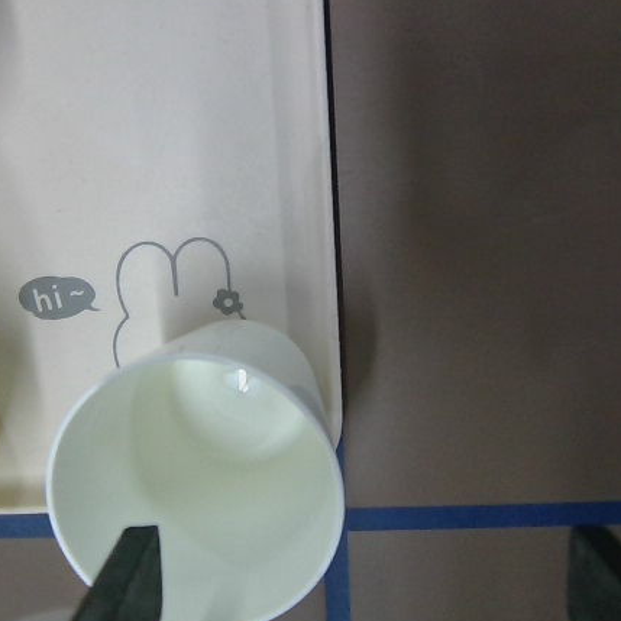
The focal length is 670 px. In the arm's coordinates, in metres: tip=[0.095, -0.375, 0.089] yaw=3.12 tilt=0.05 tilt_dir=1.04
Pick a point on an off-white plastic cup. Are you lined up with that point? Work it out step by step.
Off-white plastic cup: at (201, 440)
Spot straight below the gripper: (359, 410)
Error right in the image ≈ -0.061 m
Error up in the image ≈ -0.011 m
Image right, in the arm's axes = (cos(yaw), sin(yaw)) = (cos(3.12), sin(3.12)) = (-1.000, 0.022)
Image up, in the arm's axes = (-sin(yaw), cos(yaw)) = (-0.022, -1.000)
Move = error right × image right + error up × image up = -0.061 × (-1.000, 0.022) + (-0.011) × (-0.022, -1.000) = (0.061, 0.010) m
New position = tip + move = (0.095, -0.375) + (0.061, 0.010) = (0.156, -0.365) m
Distance to move = √(0.061² + 0.010²) = 0.062 m
Lined up (within 0.02 m)? 0.062 ≥ 0.02, so no
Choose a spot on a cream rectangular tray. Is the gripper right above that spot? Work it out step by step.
Cream rectangular tray: at (128, 186)
Spot straight below the gripper: (359, 410)
Error right in the image ≈ -0.081 m
Error up in the image ≈ 0.086 m
Image right, in the arm's axes = (cos(yaw), sin(yaw)) = (cos(3.12), sin(3.12)) = (-1.000, 0.022)
Image up, in the arm's axes = (-sin(yaw), cos(yaw)) = (-0.022, -1.000)
Move = error right × image right + error up × image up = -0.081 × (-1.000, 0.022) + 0.086 × (-0.022, -1.000) = (0.079, -0.088) m
New position = tip + move = (0.095, -0.375) + (0.079, -0.088) = (0.174, -0.463) m
Distance to move = √(0.079² + (-0.088)²) = 0.118 m
Lined up (within 0.02 m)? 0.118 ≥ 0.02, so no
